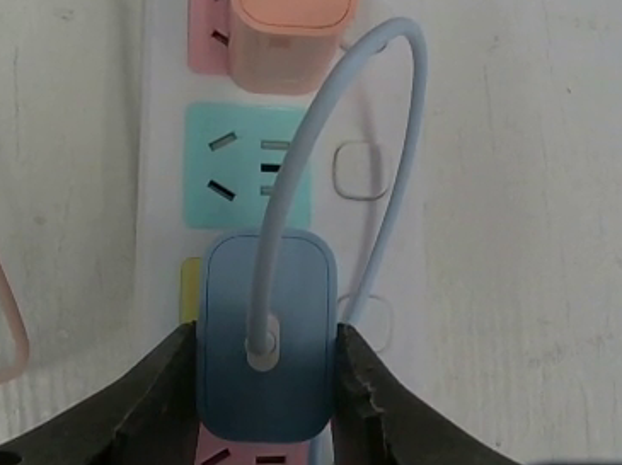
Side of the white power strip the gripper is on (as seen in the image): left
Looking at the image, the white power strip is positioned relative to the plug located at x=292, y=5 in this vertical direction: down.
